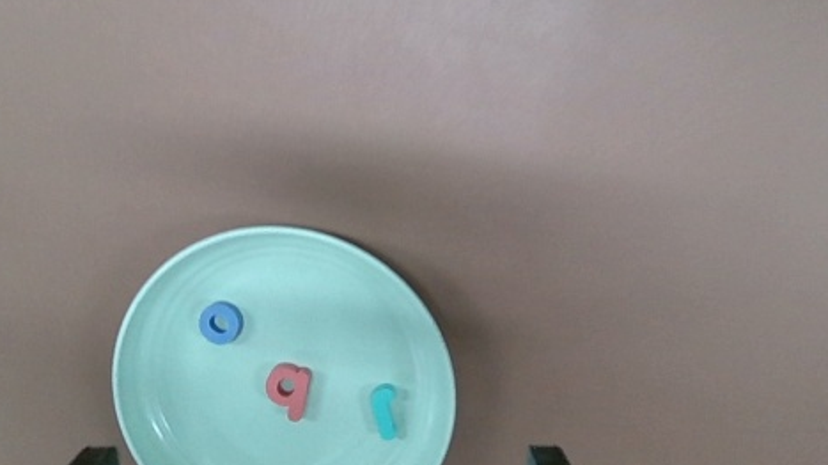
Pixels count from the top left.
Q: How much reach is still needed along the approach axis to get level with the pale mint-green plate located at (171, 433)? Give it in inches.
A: 9.7 in
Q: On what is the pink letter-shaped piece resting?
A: The pink letter-shaped piece is resting on a pale mint-green plate.
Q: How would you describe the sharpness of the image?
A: Slightly soft and low in detail.
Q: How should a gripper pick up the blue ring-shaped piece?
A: The gripper should close gently on the outer edges of the ring and lift it straight up.
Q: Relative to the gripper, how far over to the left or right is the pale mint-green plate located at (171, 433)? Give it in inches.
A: Left: 4.4 in
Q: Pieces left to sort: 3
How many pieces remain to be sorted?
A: There are 3 pieces left to sort.
